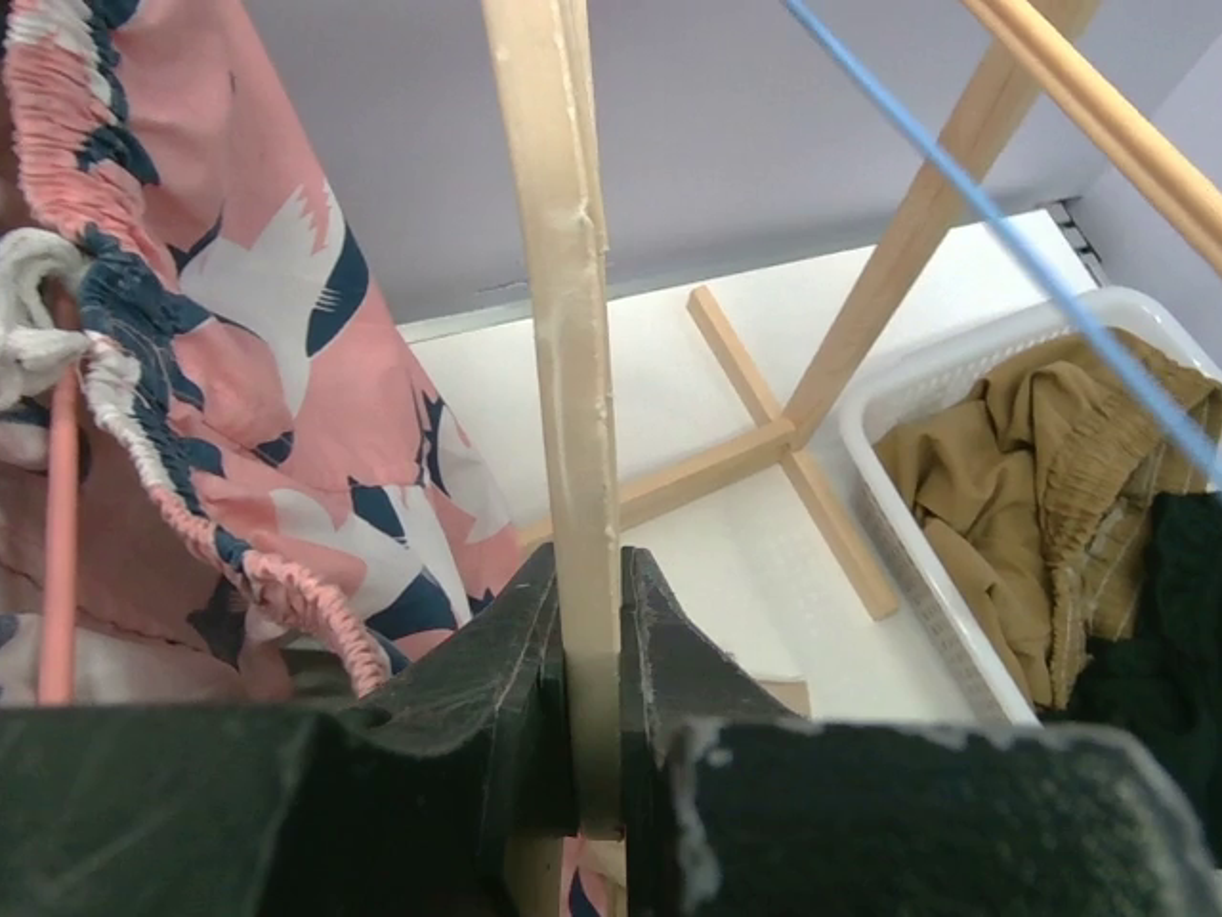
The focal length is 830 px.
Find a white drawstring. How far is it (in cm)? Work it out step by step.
Position in the image: (20, 352)
Edge pixels: (22, 230), (22, 396)
Size in pixels = 396 - 230 = 166 px
Actual size ≈ 3.0 cm
Depth = focal length × actual size / size in pixels = 830 × 3.0 / 166 = 15.0 cm
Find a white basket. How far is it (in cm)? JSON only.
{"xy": [896, 396], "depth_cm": 51.7}
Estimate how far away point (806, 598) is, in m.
0.55
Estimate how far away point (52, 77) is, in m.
0.16
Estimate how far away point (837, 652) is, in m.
0.54
